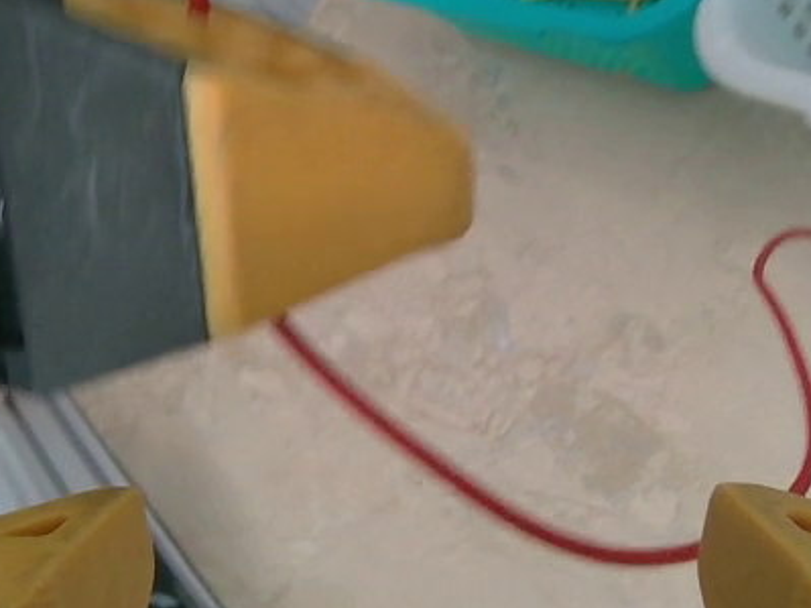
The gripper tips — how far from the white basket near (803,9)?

approx. 31.3 centimetres

